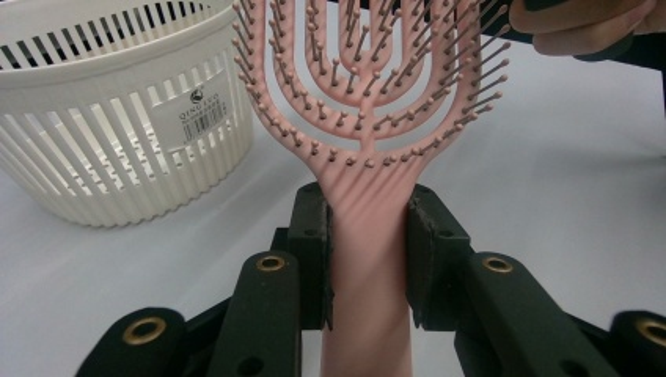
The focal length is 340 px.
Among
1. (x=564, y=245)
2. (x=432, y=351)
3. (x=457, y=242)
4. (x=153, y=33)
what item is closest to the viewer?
(x=457, y=242)

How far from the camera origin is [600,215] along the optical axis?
0.21m

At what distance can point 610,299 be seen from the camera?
174 millimetres

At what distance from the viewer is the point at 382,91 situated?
0.08 metres

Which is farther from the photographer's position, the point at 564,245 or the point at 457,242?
the point at 564,245

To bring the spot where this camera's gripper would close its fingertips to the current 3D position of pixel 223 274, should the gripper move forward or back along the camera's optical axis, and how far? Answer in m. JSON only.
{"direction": "forward", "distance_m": 0.069}

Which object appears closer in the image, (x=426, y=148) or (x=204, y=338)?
(x=204, y=338)

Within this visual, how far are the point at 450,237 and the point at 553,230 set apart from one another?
0.567ft

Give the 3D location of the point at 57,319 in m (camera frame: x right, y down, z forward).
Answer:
(-0.132, 0.064, 0.163)

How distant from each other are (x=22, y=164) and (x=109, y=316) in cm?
8.6

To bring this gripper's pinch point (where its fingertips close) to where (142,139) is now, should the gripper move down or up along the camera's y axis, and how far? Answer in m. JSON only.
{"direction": "up", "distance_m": 0.031}

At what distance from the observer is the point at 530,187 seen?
233mm

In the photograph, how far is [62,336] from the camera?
15.7 centimetres

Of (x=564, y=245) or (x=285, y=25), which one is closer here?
(x=285, y=25)

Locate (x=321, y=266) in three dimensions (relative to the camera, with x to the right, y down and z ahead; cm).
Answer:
(-0.2, 1.8, 7.7)

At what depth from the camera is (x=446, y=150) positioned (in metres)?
0.26

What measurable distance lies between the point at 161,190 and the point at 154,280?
49 millimetres

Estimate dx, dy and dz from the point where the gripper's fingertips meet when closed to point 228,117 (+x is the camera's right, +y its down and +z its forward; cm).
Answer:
(-7.3, -5.0, 9.3)

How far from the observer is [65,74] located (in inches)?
5.21

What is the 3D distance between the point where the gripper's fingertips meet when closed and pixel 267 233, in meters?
0.10

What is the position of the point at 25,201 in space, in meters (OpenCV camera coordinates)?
(-0.196, 0.009, 0.217)

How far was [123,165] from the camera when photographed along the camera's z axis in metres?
0.17

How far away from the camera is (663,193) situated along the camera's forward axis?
229 millimetres

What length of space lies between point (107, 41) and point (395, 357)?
25.8cm

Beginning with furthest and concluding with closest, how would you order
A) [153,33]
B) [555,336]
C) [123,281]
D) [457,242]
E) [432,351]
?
[153,33], [123,281], [432,351], [457,242], [555,336]

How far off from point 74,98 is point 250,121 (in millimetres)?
111
